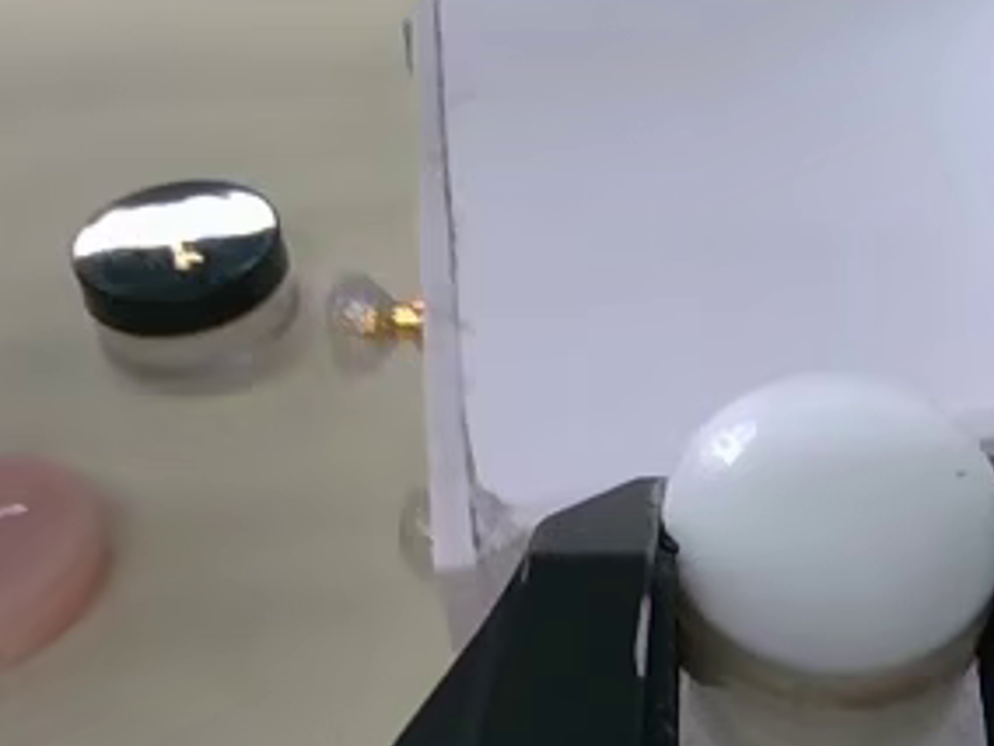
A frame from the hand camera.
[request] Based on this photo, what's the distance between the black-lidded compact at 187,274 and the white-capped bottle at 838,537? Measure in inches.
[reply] 11.8 inches.
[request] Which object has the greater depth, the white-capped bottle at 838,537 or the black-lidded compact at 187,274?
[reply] The black-lidded compact.
